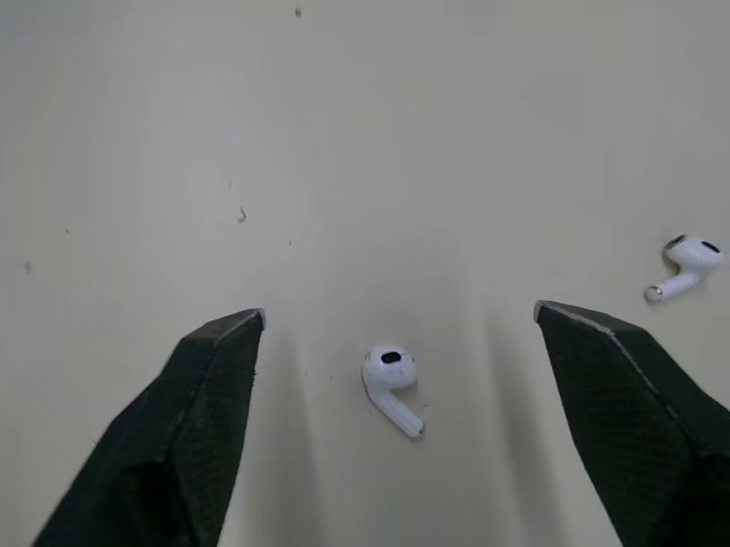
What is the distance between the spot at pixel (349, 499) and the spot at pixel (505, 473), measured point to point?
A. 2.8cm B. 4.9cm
B
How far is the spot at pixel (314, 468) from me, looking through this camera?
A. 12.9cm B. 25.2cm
A
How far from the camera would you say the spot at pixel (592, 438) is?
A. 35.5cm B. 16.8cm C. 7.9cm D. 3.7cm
C
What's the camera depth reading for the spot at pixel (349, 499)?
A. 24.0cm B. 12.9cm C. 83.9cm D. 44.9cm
B
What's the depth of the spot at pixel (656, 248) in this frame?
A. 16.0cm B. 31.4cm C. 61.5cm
A
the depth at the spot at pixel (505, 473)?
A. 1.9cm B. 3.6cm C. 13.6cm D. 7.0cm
C
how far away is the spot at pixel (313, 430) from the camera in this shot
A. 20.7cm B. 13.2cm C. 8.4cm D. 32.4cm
B
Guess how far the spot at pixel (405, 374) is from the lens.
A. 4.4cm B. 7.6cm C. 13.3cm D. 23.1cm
C
